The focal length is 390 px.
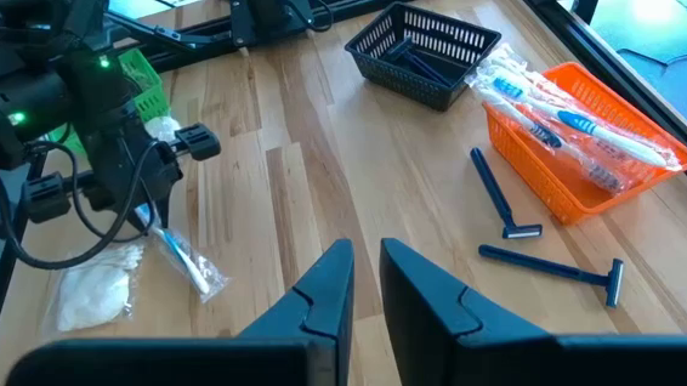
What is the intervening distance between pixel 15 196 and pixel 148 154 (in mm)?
316

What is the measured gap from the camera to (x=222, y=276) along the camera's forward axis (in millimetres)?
405

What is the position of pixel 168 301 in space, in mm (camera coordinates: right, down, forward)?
(-179, 111, 398)

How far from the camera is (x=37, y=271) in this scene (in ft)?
1.447

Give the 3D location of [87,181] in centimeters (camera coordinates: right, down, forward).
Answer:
(-24.6, -1.1, 37.0)

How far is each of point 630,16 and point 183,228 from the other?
215.8cm

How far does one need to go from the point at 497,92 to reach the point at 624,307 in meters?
0.216

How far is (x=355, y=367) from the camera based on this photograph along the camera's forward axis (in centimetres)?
34.0

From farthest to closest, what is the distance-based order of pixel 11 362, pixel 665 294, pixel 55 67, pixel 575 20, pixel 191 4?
pixel 191 4
pixel 575 20
pixel 11 362
pixel 665 294
pixel 55 67

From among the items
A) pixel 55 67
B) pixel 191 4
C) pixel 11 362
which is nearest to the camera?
pixel 55 67

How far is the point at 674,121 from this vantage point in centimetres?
40.6

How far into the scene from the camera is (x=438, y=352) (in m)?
0.065

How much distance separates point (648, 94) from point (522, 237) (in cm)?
22.7

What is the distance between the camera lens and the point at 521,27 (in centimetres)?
54.0

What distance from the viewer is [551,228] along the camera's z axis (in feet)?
1.247

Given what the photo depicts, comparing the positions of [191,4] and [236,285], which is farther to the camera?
[191,4]

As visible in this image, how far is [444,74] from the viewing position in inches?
20.00

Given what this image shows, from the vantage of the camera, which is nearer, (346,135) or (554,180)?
(554,180)

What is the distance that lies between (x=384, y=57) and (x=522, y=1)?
229 millimetres

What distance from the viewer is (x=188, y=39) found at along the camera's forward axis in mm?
591

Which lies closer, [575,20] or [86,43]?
[86,43]

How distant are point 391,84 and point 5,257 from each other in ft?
1.689

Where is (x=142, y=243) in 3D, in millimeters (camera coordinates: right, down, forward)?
(-226, 57, 437)
